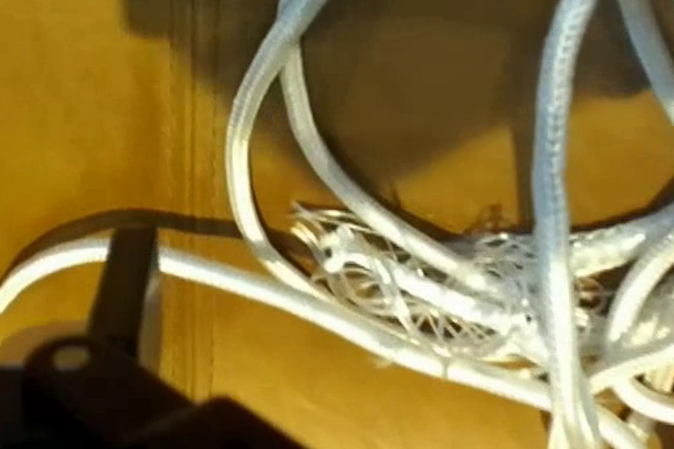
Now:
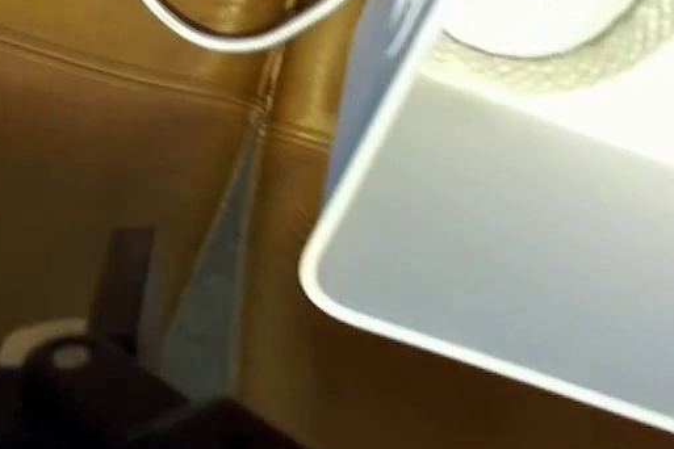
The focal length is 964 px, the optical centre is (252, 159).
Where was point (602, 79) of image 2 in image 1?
out of view
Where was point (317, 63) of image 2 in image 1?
out of view
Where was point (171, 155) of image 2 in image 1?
out of view
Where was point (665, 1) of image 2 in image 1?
out of view
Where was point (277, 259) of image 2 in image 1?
out of view
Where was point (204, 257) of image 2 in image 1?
out of view
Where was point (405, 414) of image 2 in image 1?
out of view
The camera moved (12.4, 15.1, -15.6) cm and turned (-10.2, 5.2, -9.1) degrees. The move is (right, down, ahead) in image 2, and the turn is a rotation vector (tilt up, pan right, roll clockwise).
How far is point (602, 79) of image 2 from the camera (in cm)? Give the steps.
Match in image 1: out of view, so can't triangulate
Estimated depth ≈ 45.8 cm
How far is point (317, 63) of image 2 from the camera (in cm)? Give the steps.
Match in image 1: out of view, so can't triangulate
Estimated depth ≈ 46.5 cm
